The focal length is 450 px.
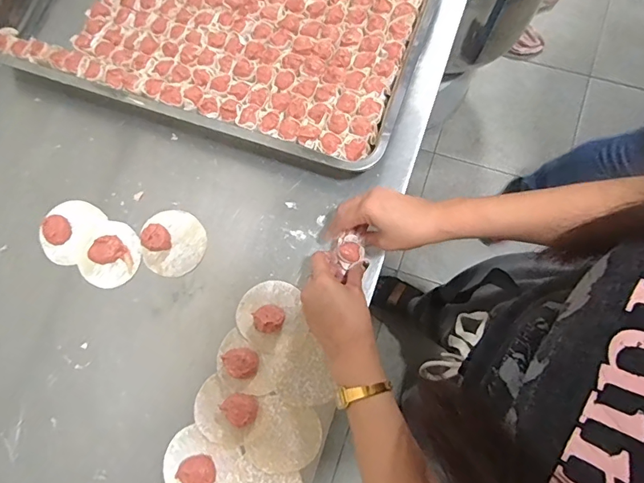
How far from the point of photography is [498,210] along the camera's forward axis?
0.416m

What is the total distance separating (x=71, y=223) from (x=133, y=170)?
10.3cm

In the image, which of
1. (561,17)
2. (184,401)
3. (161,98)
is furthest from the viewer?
(561,17)

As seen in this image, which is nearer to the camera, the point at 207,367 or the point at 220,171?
the point at 207,367

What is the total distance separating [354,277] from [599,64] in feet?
4.614

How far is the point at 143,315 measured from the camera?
54.5cm

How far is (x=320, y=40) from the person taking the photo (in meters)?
0.582

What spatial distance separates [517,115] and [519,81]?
0.377 ft

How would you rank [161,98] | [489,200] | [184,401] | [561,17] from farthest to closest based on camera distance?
[561,17] > [161,98] > [184,401] > [489,200]

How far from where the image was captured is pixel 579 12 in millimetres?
1461

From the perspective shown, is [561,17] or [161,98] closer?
[161,98]

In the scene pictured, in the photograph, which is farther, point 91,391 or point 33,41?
point 33,41

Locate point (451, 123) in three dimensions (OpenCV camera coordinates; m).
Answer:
(0.414, -0.376, 1.424)

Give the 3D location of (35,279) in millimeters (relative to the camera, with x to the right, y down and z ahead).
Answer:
(-360, 48, 559)

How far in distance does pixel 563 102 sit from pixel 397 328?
898mm

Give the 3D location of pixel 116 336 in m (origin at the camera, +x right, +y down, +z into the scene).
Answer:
(-0.249, 0.115, 0.541)

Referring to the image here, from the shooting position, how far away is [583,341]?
213mm

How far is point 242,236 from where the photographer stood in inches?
21.94

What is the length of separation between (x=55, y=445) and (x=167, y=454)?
133 millimetres

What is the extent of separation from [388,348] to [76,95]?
1.004 m

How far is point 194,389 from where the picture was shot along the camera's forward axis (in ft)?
1.707

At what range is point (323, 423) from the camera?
50.4 cm

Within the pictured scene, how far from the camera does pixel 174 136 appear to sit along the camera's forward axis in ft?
1.961
